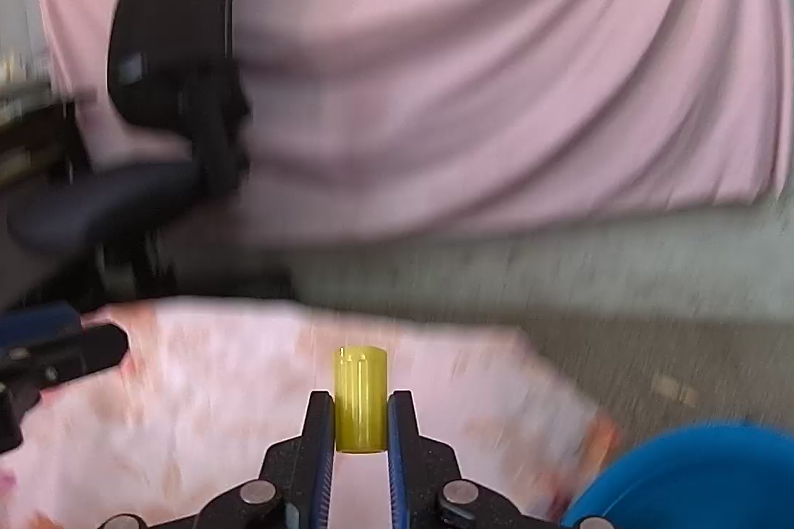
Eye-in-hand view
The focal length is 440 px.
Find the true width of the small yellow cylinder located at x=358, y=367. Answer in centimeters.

1.5 centimeters

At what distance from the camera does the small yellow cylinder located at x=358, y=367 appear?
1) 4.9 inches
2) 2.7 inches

1) 4.9 inches

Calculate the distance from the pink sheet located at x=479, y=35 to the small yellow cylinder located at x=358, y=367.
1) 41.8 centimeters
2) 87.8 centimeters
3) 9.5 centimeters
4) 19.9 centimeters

2) 87.8 centimeters

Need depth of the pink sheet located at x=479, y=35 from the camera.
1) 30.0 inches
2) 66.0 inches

1) 30.0 inches

